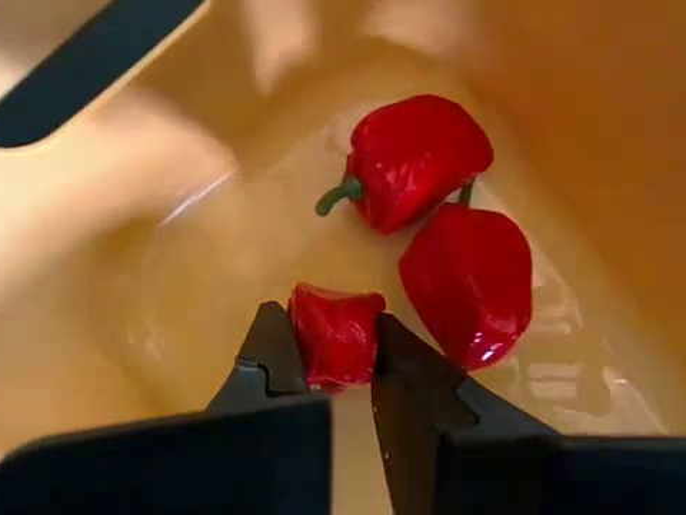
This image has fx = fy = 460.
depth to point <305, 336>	9cm
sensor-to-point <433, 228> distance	11cm
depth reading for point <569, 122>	11cm
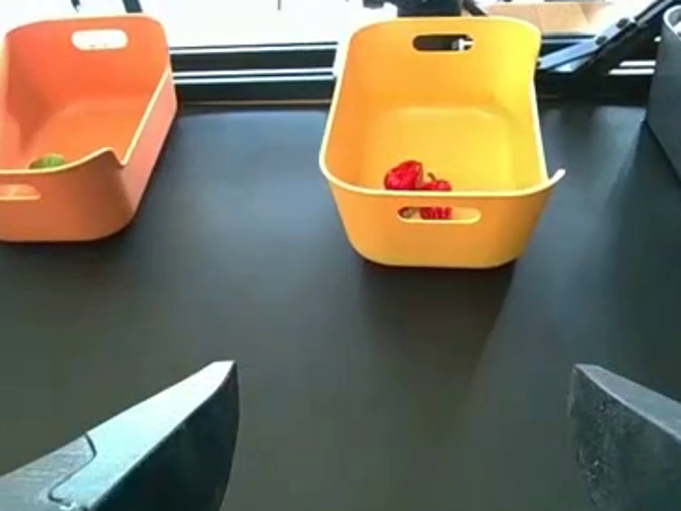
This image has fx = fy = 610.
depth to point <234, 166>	49cm
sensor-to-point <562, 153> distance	47cm
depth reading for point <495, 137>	48cm
